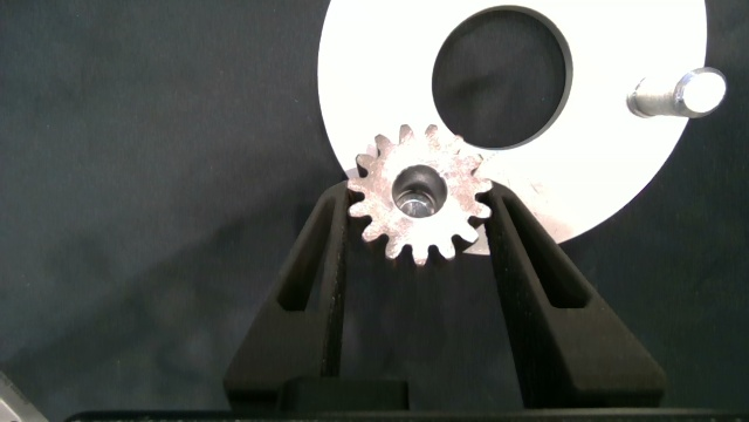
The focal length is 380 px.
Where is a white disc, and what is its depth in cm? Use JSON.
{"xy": [576, 171], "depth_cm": 14.6}
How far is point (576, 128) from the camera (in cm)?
14.2
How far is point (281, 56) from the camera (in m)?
0.150
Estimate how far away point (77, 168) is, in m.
0.174
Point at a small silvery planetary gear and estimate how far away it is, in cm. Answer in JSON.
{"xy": [419, 186], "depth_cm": 11.3}
